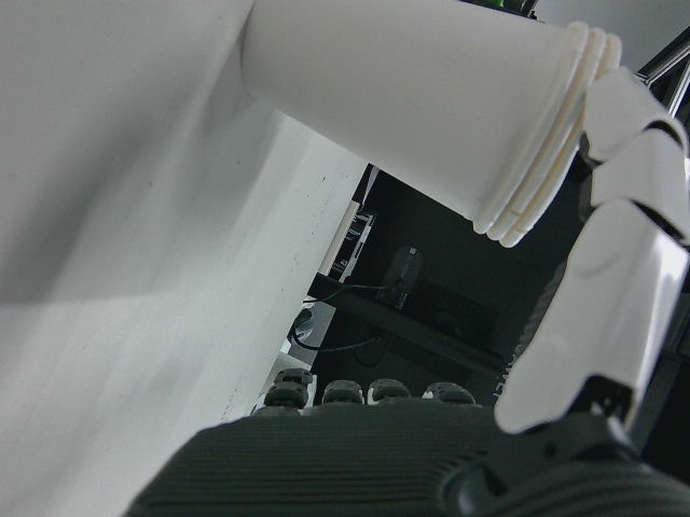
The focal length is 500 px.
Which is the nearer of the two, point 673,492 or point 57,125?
point 673,492

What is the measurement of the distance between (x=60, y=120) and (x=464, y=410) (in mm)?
109

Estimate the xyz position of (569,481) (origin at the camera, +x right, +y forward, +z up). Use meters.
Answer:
(0.031, 0.068, -0.030)

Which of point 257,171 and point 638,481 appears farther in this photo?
point 257,171

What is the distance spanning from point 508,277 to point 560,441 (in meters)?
0.66

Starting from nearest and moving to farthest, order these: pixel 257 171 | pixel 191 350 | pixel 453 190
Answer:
pixel 453 190 → pixel 257 171 → pixel 191 350

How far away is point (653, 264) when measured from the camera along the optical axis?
0.08 m

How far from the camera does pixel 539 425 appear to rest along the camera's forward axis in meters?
0.08

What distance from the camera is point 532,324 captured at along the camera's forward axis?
0.09m

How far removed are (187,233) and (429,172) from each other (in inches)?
3.98

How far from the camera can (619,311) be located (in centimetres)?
7.5

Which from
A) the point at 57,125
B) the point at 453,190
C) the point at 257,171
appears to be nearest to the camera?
the point at 57,125

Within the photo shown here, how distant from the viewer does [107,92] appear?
12.5 cm

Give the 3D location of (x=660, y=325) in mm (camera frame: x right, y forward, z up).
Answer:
(48, 76, -10)

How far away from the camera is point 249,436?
91 mm

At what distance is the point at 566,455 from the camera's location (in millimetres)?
71

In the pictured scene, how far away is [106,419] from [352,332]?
0.56 m

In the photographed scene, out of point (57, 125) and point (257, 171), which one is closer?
point (57, 125)

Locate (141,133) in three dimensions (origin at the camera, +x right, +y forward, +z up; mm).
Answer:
(-60, 146, 38)

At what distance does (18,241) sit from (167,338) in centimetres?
12.2

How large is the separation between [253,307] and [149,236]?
0.19m

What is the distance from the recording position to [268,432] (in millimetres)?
91

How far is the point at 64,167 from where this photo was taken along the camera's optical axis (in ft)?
0.40
